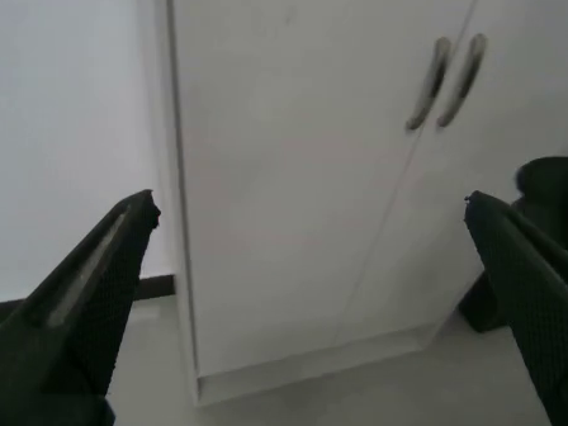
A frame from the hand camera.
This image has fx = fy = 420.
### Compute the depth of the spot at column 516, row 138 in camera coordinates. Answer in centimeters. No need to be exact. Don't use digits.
Fifty-one centimetres.

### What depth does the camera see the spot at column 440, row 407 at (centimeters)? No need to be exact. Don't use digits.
Eighty-eight centimetres.

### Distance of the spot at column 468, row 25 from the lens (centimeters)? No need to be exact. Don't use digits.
Thirty-seven centimetres.

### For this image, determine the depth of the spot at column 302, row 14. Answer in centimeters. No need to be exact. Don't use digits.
Thirty-one centimetres.

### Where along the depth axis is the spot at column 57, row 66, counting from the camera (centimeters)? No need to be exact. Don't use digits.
Fifty-five centimetres.

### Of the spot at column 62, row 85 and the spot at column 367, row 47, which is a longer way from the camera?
The spot at column 62, row 85.

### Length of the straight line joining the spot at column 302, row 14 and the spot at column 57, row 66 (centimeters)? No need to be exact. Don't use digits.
Forty centimetres.

